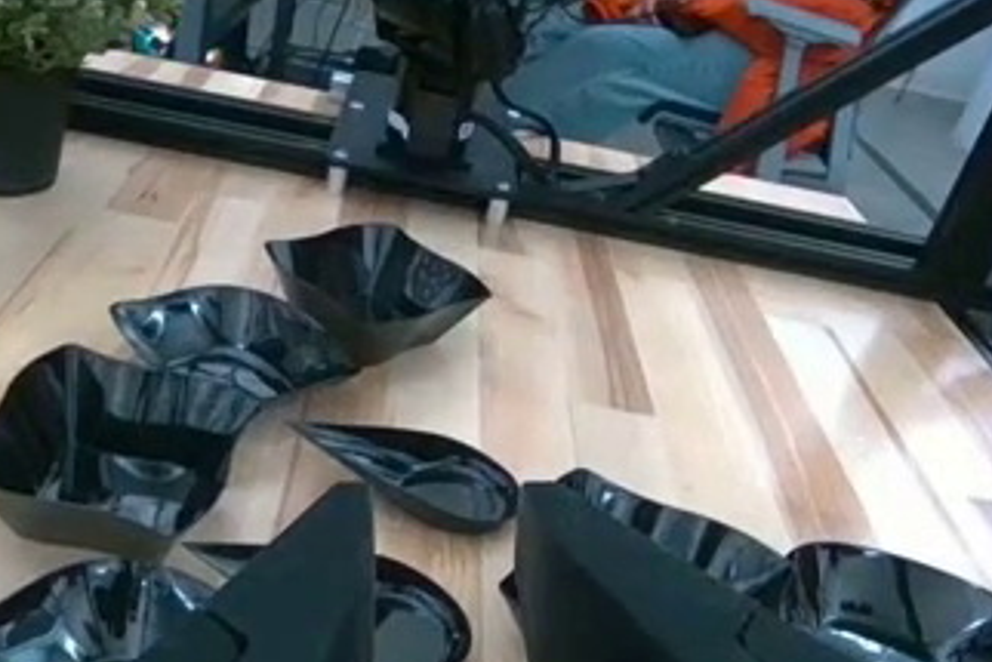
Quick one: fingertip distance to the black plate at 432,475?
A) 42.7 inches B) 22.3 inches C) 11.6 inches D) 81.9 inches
C
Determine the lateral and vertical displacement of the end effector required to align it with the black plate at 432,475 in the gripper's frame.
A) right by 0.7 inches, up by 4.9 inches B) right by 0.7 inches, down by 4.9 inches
B
